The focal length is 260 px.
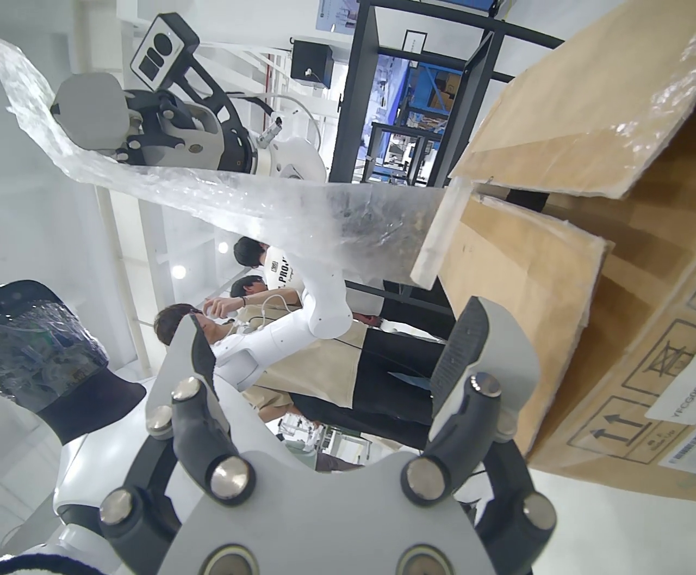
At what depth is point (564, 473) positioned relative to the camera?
125 millimetres

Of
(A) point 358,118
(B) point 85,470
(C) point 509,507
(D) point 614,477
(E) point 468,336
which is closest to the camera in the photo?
(C) point 509,507

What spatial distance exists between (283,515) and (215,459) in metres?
0.021

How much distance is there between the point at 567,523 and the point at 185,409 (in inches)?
15.18

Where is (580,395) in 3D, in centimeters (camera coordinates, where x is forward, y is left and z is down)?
(10.8, -10.6, 4.5)

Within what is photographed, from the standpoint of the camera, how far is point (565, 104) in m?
0.145

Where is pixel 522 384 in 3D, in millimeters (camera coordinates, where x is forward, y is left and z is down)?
(77, -55, 28)

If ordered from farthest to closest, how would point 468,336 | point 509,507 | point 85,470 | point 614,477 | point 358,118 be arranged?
point 358,118 → point 85,470 → point 614,477 → point 468,336 → point 509,507

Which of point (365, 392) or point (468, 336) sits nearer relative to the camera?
point (468, 336)

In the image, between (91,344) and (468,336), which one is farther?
(91,344)

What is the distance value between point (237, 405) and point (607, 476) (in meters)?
0.490

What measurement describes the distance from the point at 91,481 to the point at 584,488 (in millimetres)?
590

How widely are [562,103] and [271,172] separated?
10.31 inches

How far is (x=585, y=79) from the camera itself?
133 millimetres

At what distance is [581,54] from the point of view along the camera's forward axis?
146 millimetres

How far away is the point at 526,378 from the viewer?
0.077 metres

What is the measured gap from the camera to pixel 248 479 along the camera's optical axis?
0.054 meters

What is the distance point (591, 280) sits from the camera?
86 mm

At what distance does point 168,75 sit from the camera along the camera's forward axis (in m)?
0.235

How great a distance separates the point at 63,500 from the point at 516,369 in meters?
0.554

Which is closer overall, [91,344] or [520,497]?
[520,497]

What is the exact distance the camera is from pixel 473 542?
0.162 ft

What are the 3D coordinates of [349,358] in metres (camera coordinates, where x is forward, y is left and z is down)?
(0.922, -0.035, 0.241)
